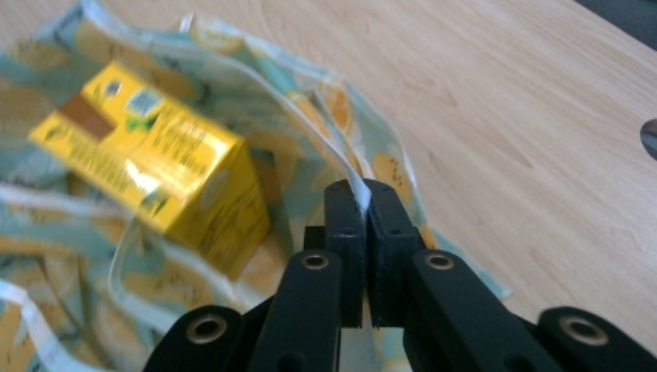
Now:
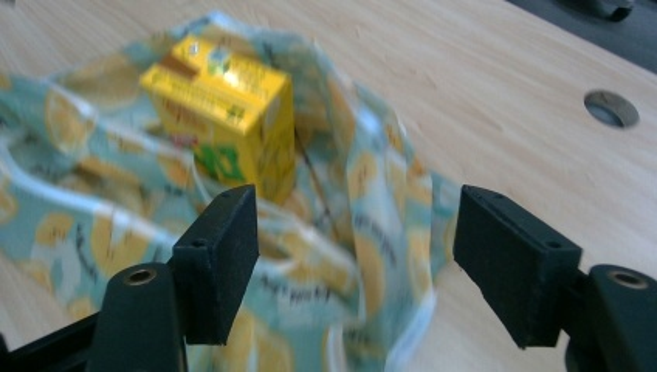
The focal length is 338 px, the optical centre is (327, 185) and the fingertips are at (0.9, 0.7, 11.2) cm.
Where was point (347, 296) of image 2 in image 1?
out of view
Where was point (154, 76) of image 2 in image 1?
[50, 130]
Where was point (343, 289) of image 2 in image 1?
out of view
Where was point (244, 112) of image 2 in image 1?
[166, 200]
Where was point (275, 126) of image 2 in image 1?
[223, 196]
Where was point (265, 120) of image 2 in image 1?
[201, 201]
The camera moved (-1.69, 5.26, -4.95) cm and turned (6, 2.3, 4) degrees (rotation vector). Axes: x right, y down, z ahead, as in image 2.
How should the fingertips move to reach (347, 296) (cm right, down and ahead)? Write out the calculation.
Same point in image 1: out of view, so can't triangulate
Estimated depth ≈ 18.3 cm
Right of the camera = (x − centre x) × depth / focal length = (347 − 327) × 18.3 / 338 = 1.1 cm
Down from the camera = (y − centre y) × depth / focal length = (296 − 185) × 18.3 / 338 = 6.0 cm
From the fingertips = (right, down, depth) − fingertips = (1.1, 6.0, 18.3) − (0.9, 0.7, 11.2) = (0.2, 5.3, 7.1) cm
Between the fingers? no
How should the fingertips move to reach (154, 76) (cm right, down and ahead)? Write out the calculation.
Same point in image 1: (50, 130)
Lens distortion: small
With the camera's turn undone = (50, 130) rotated by (-6, -2.3, -4) degrees = (27, 185)
Shift in x = 27 − 154 = -127 px
Pixels from centre = 27 − 327 = -300 px
Depth = (focal length × move right − pixels from centre × move ahead) / shift = (338 × (-1.69) − (-300) × (-4.95)) / (-127) = (-571.22 − 1485) / (-127) = -2056.22 / (-127) = 16.2 cm
Right of the camera = (x − centre x) × depth / focal length = (154 − 327) × 16.2 / 338 = -8.3 cm
Down from the camera = (y − centre y) × depth / focal length = (76 − 185) × 16.2 / 338 = -5.2 cm
From the fingertips = (right, down, depth) − fingertips = (-8.3, -5.2, 16.2) − (0.9, 0.7, 11.2) = (-9.2, -5.9, 5.0) cm
Between the fingers? no
